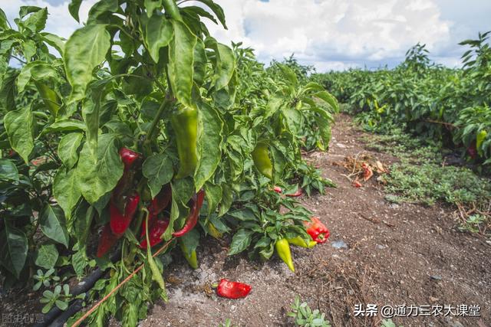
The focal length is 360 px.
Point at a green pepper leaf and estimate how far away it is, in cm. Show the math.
Pixel: (182, 63)
Edges: (181, 21), (183, 104)
Apparent size = sqrt((183 - 181)^2 + (104 - 21)^2) = 83 px
Actual size ≈ 11.1 cm
Distance = focal length * actual size / apparent size = 360 * 11.1 / 83 = 48.1 cm
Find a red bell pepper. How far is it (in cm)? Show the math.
Pixel: (192, 214)
Edges: (179, 237), (203, 190)
Apparent size = sqrt((203 - 179)^2 + (237 - 190)^2) = 53 px
Actual size ≈ 11.1 cm
Distance = focal length * actual size / apparent size = 360 * 11.1 / 53 = 75.4 cm
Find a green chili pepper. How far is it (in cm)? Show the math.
Pixel: (186, 138)
Edges: (185, 107), (186, 176)
Apparent size = sqrt((186 - 185)^2 + (176 - 107)^2) = 69 px
Actual size ≈ 11.5 cm
Distance = focal length * actual size / apparent size = 360 * 11.5 / 69 = 60.0 cm
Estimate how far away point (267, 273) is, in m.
0.984
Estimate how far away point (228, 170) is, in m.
0.803
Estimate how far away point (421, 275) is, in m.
1.026
